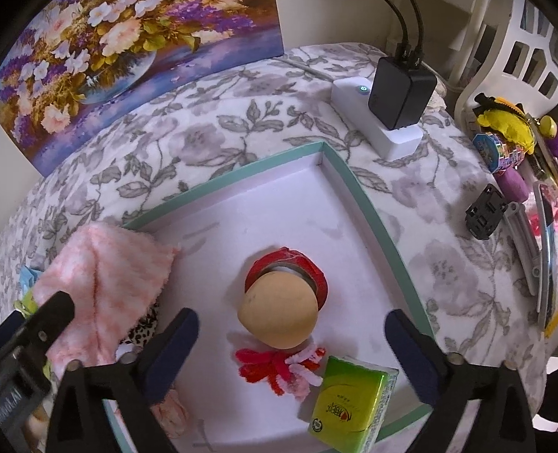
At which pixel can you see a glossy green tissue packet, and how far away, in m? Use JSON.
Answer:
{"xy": [350, 409], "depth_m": 0.097}

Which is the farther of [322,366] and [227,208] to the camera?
[227,208]

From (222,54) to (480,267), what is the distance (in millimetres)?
444

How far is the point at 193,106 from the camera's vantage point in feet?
0.90

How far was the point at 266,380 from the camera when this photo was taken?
141 millimetres

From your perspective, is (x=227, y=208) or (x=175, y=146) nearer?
(x=227, y=208)

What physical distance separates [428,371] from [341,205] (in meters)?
0.15

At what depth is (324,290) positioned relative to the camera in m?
0.15

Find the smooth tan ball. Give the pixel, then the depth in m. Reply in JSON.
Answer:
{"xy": [278, 309], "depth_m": 0.133}

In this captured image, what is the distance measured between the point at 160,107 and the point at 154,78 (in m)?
0.06

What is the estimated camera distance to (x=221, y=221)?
0.638 feet

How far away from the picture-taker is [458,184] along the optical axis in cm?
18.6

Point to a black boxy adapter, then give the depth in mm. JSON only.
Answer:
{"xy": [400, 92], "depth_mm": 143}

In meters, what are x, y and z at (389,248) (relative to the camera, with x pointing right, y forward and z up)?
(0.078, 0.147, -0.015)

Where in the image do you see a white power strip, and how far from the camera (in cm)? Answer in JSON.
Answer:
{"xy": [382, 127], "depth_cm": 18.8}

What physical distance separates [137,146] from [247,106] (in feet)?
0.53

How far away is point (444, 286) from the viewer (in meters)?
0.15

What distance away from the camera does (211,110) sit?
0.850ft

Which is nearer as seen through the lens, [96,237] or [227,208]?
[96,237]

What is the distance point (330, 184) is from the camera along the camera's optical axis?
197mm

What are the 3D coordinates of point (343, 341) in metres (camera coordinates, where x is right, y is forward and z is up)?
(0.047, 0.146, -0.083)

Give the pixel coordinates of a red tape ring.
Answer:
(287, 262)
